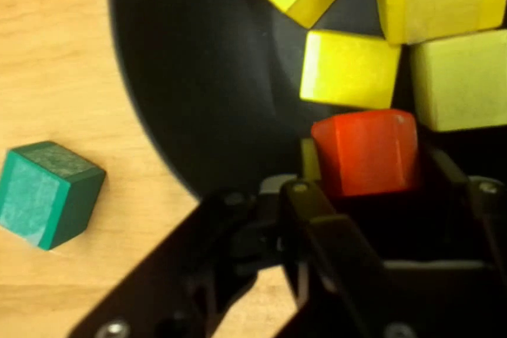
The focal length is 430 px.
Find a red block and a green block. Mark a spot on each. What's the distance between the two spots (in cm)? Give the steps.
Red block: at (370, 151), depth ≈ 14.9 cm
Green block: at (42, 194), depth ≈ 20.8 cm
Offset across the image ≈ 15.0 cm
Depth offset = 20.8 − 14.9 = 5.9 cm
Distance = √(offset across the image² + depth offset²) = √(15.0² + 5.9²) = 16.1 cm
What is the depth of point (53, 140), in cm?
23.5
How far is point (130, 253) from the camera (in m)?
0.236
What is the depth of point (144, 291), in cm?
8.5
